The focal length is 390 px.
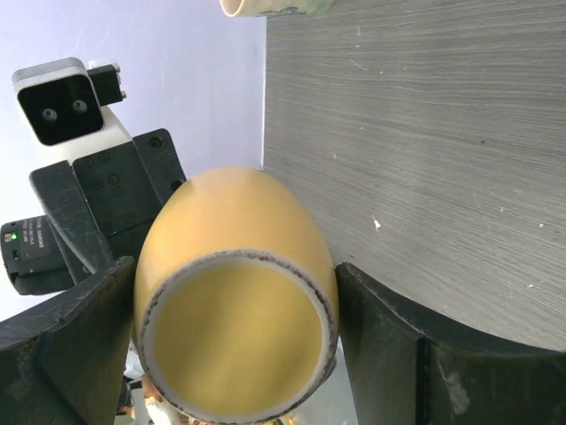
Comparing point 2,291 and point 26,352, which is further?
point 2,291

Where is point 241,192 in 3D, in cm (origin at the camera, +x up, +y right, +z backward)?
(0.7, -1.5, -13.8)

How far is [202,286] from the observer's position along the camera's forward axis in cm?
10.5

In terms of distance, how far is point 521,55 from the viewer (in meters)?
0.34

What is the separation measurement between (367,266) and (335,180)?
13.4 centimetres

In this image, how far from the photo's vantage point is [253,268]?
0.348ft

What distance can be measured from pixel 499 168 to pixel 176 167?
298 mm

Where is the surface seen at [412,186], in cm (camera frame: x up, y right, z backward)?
(3.0, 14.8, -45.9)

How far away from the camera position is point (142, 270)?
117mm

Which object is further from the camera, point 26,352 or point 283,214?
point 283,214

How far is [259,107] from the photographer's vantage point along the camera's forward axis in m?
0.80

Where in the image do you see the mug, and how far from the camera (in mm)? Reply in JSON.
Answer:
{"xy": [237, 337], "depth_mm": 109}

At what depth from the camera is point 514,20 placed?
33.9 cm

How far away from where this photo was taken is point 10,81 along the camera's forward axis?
22.62 inches

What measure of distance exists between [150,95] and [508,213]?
1.960 feet

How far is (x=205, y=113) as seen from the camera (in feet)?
2.50

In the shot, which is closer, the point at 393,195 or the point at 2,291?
the point at 393,195

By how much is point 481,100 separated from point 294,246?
33.4 centimetres
